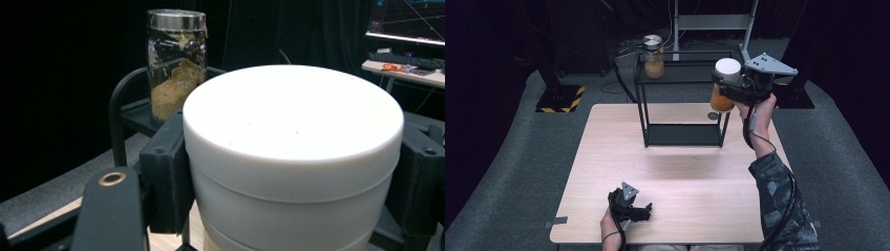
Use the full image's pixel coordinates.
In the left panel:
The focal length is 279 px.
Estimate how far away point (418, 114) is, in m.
1.884
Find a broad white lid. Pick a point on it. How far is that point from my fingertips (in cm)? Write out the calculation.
Where the fingertips would meet: pixel (279, 121), depth ≈ 11.2 cm
Broad white lid: pixel (293, 137), depth ≈ 6.3 cm
Forward = object depth - fingertip depth = 6.3 - 11.2 = -4.9 cm
Right of the fingertips ≈ -0.1 cm
Down from the fingertips ≈ 0.1 cm
Total distance = √(forward² + right² + down²) = √((-4.9)² + (-0.1)² + 0.1²) = 4.9 cm
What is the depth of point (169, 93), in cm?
25.8
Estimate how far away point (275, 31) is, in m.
1.626
